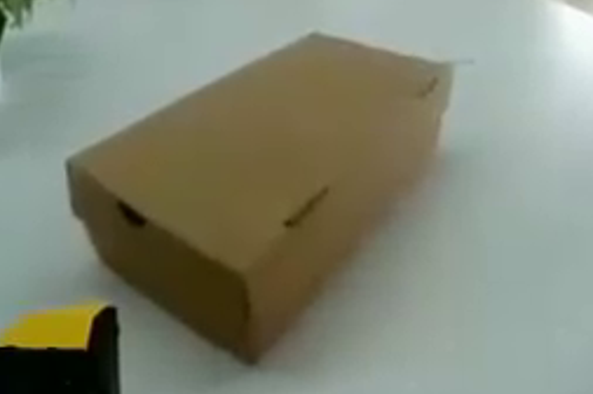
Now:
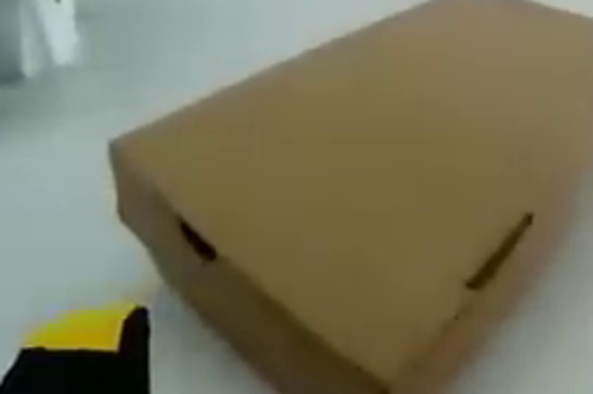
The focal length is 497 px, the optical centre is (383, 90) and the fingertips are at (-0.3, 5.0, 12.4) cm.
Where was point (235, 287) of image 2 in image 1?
[159, 237]
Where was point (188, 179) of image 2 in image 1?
[129, 177]
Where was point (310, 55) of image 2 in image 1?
[201, 92]
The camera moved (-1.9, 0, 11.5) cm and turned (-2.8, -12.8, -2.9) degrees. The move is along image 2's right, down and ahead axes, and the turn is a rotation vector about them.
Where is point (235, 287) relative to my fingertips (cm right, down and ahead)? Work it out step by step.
Match in image 1: (159, 237)
Lens distortion: too large to triangulate
Estimated depth ≈ 14.7 cm
Right of the camera ≈ -4.8 cm
Down from the camera ≈ 6.4 cm
Offset = (right, down, depth) - fingertips = (-4.8, 6.4, 14.7) - (-0.3, 5.0, 12.4) = (-4.5, 1.4, 2.3) cm
Between the fingers? no
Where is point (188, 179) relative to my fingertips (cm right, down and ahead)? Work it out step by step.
Match in image 1: (129, 177)
Lens distortion: too large to triangulate
Estimated depth ≈ 17.3 cm
Right of the camera ≈ -7.3 cm
Down from the camera ≈ 3.3 cm
Offset = (right, down, depth) - fingertips = (-7.3, 3.3, 17.3) - (-0.3, 5.0, 12.4) = (-7.0, -1.7, 4.9) cm
Between the fingers? no
